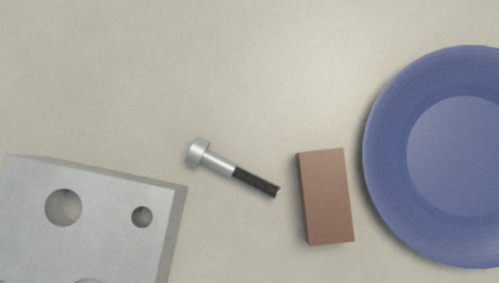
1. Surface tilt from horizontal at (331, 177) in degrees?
approximately 0°
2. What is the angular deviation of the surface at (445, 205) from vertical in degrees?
approximately 90°
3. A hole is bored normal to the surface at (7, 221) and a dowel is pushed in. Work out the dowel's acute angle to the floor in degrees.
approximately 90°
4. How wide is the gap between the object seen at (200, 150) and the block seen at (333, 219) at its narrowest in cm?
approximately 1.2 cm
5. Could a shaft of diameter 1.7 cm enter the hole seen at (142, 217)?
no
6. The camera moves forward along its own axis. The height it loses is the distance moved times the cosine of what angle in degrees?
approximately 4°
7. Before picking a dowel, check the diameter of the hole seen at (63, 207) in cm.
approximately 2.1 cm
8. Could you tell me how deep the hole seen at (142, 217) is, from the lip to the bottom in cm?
approximately 2.4 cm
